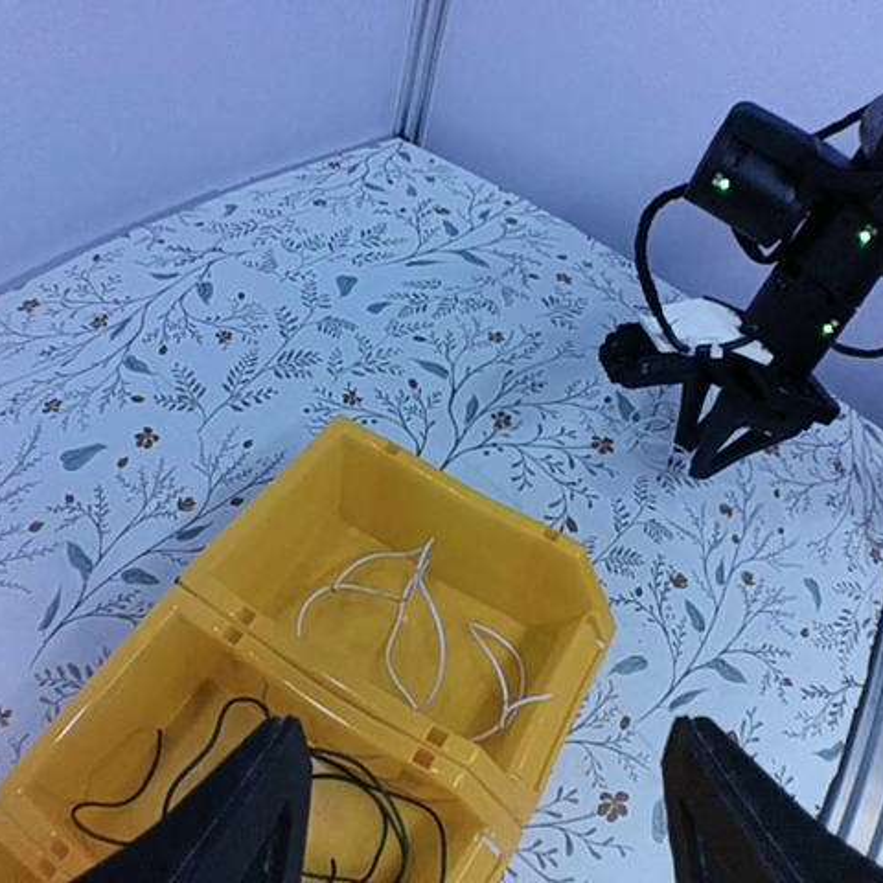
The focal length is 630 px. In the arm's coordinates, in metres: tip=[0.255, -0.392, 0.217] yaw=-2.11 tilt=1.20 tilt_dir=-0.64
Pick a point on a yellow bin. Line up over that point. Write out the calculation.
Yellow bin: pixel (357, 497)
Going straight down, the gripper lands at: (377, 844)
Offset right in the image ≈ -0.027 m
Offset up in the image ≈ 0.172 m
Image right, in the arm's axes = (cos(yaw), sin(yaw)) = (cos(-2.11), sin(-2.11)) = (-0.513, -0.858)
Image up, in the arm's axes = (-sin(yaw), cos(yaw)) = (0.858, -0.513)
Move = offset right * image right + offset up * image up = -0.027 * (-0.513, -0.858) + 0.172 * (0.858, -0.513) = (0.161, -0.065) m
Goal = tip + move = (0.255, -0.392) + (0.161, -0.065) = (0.416, -0.457) m
Length of the move = sqrt(0.161^2 + (-0.065)^2) = 0.174 m
Lined up to begin with (within 0.02 m)? 0.174 >= 0.02, so no
